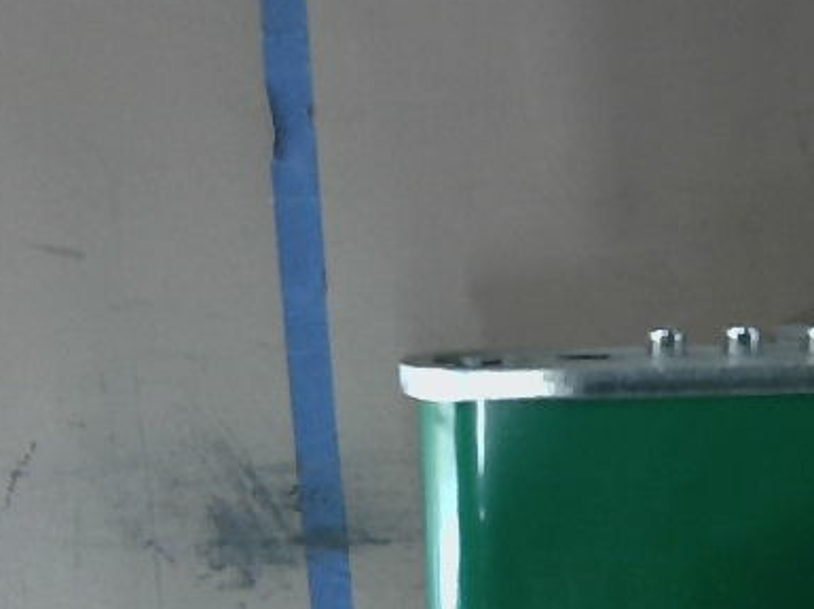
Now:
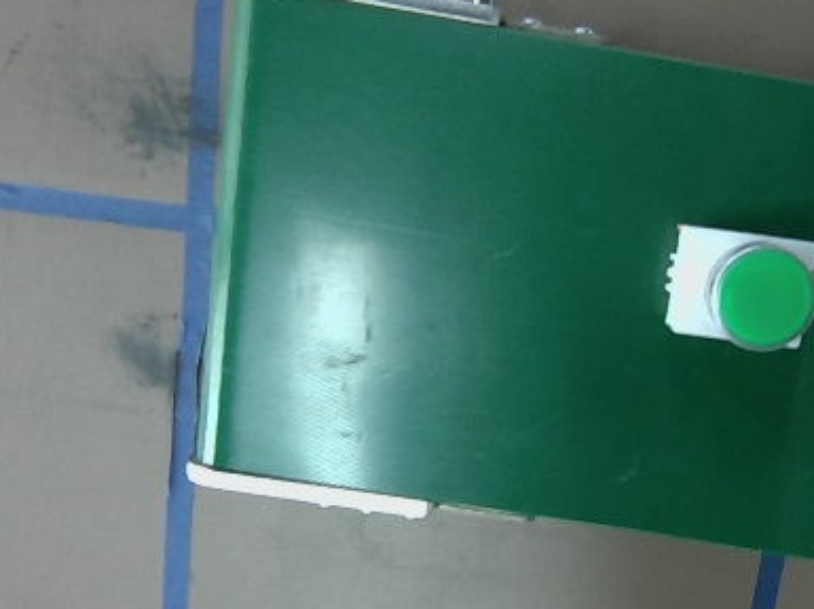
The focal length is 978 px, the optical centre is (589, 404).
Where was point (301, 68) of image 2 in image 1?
[558, 513]
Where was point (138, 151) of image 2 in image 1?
[230, 578]
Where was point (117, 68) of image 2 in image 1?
[180, 468]
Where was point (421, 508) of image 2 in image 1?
out of view
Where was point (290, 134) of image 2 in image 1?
out of view
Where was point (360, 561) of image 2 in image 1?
out of view
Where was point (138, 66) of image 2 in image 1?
[212, 459]
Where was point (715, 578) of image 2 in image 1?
out of view
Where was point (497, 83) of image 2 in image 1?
out of view
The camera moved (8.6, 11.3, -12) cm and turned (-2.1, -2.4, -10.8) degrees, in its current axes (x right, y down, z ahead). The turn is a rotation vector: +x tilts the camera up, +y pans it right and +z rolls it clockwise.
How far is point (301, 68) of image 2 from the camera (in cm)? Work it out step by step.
Match in image 1: (558, 513)
Lens distortion: small
With the camera's turn undone = (558, 513) rotated by (2.1, 2.4, 10.8) degrees = (582, 473)
Parallax in y = 473 - 68 = 405 px
Pixels from centre = 473 - 404 = 69 px
Depth = (focal length · move down - pixels from centre · move ahead) / parallax = (978 · 11.3 - 69 · (-12)) / 405 = (11051.4 - (-828)) / 405 = 11879.4 / 405 = 29.3 cm
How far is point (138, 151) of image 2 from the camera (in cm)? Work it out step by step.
Match in image 1: (230, 578)
Lens distortion: small
With the camera's turn undone = (230, 578) rotated by (2.1, 2.4, 10.8) degrees = (255, 474)
Parallax in y = 474 - 151 = 323 px
Pixels from centre = 474 - 404 = 70 px
Depth = (focal length · move down - pixels from centre · move ahead) / parallax = (978 · 11.3 - 70 · (-12)) / 323 = (11051.4 - (-840)) / 323 = 11891.4 / 323 = 36.8 cm
